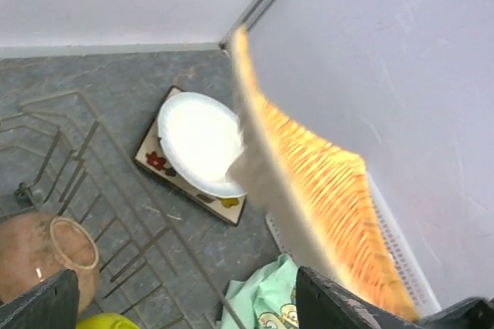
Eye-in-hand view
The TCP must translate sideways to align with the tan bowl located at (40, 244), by 0.143 meters to the left.
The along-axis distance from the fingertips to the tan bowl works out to 0.170 meters.
